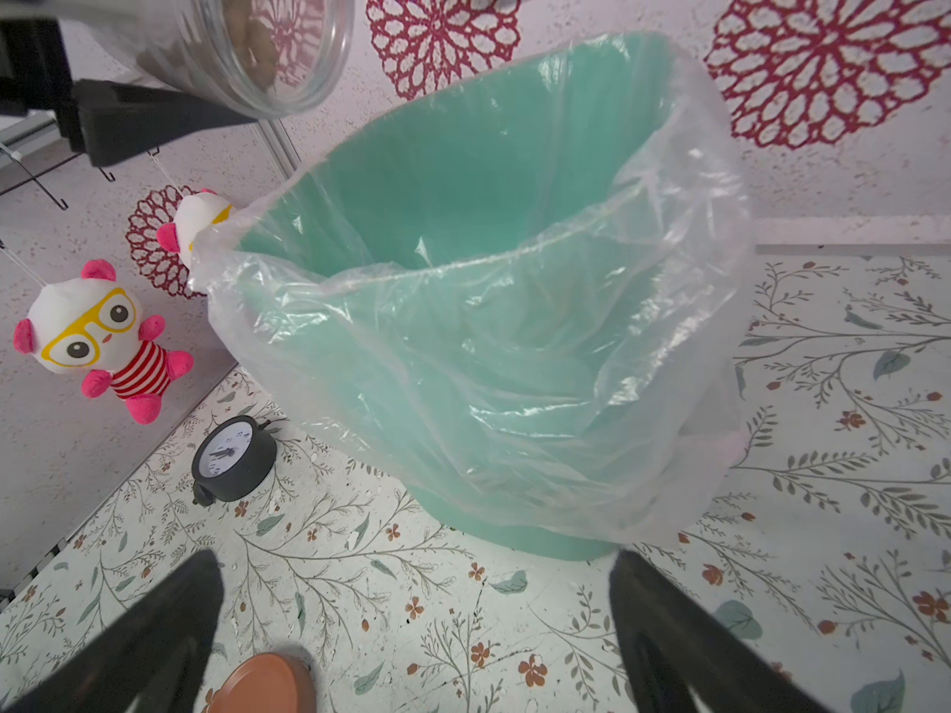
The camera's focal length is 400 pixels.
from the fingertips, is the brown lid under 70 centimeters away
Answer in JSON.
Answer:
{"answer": true}
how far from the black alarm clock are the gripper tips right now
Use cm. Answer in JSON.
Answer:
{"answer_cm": 41.8}
